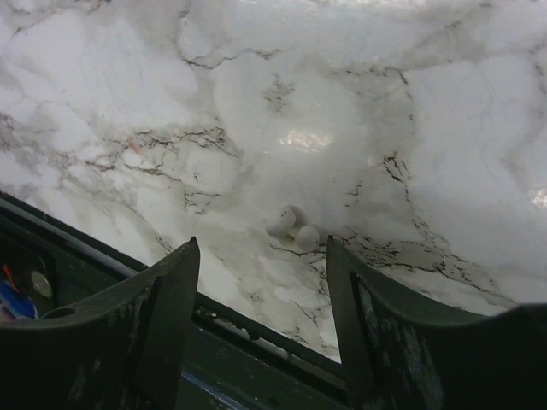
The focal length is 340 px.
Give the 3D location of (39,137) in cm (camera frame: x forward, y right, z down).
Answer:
(25.3, -18.0, -5.3)

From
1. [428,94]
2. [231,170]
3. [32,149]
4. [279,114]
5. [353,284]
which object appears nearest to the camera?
[353,284]

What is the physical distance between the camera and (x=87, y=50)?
0.20 m

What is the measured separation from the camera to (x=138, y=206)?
0.749 ft

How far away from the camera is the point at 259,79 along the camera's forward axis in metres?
0.15

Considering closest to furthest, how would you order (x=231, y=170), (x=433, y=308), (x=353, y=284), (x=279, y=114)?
1. (x=433, y=308)
2. (x=353, y=284)
3. (x=279, y=114)
4. (x=231, y=170)

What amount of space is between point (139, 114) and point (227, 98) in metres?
0.06

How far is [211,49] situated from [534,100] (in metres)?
0.13

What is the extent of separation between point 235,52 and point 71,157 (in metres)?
0.16

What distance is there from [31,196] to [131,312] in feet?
0.92

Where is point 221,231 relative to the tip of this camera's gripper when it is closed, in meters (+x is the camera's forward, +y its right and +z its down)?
(0.053, -0.026, -0.005)

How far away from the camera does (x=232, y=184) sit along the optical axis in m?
0.18

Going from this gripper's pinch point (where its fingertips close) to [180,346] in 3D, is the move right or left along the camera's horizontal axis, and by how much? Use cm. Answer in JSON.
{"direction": "left", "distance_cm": 2.8}

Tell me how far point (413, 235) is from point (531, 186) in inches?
1.84

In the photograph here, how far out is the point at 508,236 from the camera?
131mm

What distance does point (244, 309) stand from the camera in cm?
21.8

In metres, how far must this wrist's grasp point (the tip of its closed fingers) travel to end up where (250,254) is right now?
0.05

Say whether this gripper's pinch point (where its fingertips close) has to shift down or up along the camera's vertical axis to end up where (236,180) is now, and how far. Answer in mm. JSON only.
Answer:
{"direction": "up", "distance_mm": 34}

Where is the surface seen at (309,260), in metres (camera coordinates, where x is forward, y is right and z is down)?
(0.179, 0.018, 0.028)

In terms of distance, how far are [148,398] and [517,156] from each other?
14.4cm

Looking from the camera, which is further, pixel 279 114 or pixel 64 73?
pixel 64 73

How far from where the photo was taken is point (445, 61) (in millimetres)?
120

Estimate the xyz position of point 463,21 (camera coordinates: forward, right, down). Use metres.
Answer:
(0.113, 0.064, -0.063)

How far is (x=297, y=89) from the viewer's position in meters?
0.15

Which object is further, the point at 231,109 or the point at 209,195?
the point at 209,195

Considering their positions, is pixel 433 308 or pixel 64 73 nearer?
pixel 433 308

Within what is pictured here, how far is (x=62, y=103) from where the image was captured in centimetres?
22.6
